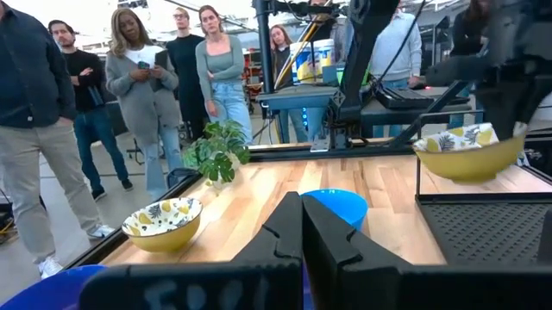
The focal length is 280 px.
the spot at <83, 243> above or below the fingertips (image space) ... below
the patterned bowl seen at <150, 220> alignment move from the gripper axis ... 22.1 centimetres to the left, then 19.8 centimetres down
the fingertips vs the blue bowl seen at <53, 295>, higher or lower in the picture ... higher
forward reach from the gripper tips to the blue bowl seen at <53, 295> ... 15.3 centimetres
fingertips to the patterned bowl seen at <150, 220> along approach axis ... 29.6 centimetres
